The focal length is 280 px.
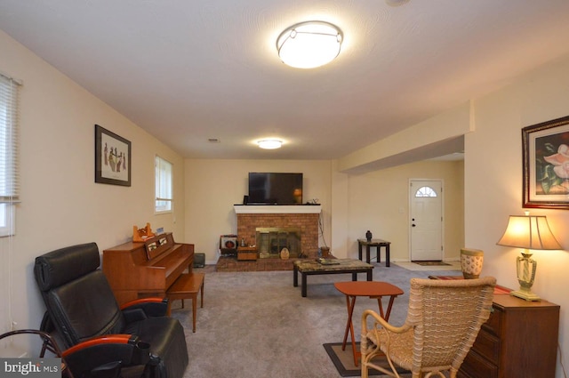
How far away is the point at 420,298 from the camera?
1.56m

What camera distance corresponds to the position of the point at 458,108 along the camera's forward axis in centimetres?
290

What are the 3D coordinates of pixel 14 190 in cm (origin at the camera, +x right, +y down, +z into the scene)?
(-168, 1, 178)

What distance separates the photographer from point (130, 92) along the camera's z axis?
2.59 m

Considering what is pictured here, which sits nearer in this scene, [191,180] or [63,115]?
[63,115]

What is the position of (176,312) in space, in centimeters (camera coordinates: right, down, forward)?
(-138, 158, 364)

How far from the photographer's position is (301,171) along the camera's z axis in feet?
22.6

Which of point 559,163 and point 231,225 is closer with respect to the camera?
point 559,163

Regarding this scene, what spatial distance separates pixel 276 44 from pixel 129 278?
2510 millimetres

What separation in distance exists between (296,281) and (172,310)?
1983 millimetres

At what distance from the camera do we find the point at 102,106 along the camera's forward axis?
2.85m

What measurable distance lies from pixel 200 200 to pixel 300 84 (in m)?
4.91

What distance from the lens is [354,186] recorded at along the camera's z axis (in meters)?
6.96

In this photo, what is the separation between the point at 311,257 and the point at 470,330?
4931mm

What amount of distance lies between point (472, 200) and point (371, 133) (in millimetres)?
1731

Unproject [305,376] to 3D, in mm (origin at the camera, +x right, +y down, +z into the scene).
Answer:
(171, 1537, 2332)

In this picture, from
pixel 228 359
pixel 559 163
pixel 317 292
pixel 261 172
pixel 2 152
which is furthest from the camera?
pixel 261 172

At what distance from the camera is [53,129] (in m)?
2.15

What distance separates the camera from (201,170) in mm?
6684

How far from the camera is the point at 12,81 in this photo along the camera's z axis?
1.76 m

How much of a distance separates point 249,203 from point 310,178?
1616 millimetres

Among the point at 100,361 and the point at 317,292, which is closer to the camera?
the point at 100,361

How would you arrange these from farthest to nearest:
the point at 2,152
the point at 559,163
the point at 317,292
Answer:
the point at 317,292, the point at 559,163, the point at 2,152
